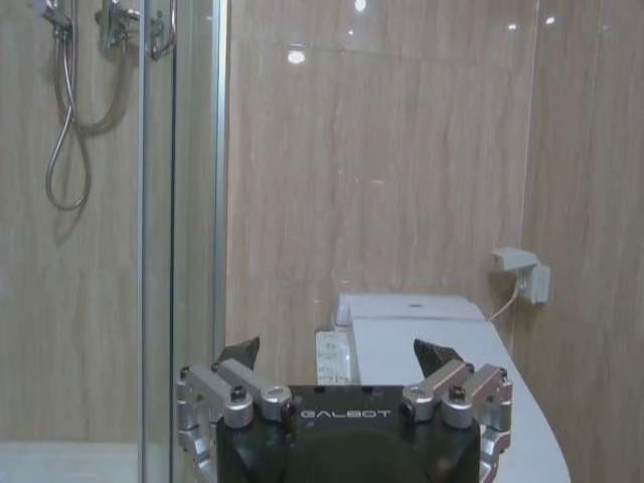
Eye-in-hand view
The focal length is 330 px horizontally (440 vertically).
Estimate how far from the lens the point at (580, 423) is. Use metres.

0.913

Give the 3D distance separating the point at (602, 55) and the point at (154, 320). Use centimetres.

122.4

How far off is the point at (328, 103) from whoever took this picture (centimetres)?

108.6

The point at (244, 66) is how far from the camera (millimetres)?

1056

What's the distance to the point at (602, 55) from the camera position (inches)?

34.6

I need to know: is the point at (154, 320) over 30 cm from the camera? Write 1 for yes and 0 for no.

1

